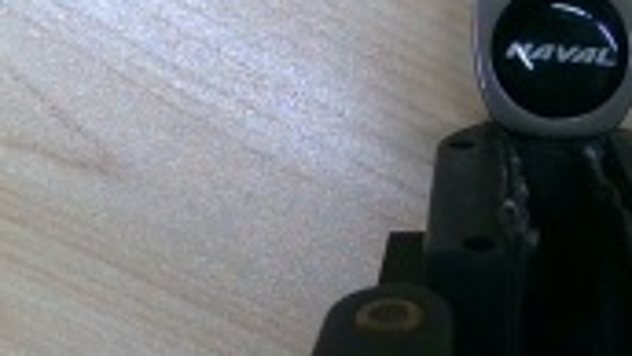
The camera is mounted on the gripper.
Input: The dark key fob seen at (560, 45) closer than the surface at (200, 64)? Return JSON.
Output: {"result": true}
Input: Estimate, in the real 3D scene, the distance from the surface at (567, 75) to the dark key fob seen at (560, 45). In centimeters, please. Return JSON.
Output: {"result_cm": 0.3}
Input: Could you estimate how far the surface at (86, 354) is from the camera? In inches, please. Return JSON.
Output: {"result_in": 5.0}
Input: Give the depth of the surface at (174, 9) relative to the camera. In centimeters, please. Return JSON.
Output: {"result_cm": 10.7}
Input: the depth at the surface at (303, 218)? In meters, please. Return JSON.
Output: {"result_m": 0.113}
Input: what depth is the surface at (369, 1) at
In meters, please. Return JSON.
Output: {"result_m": 0.101}
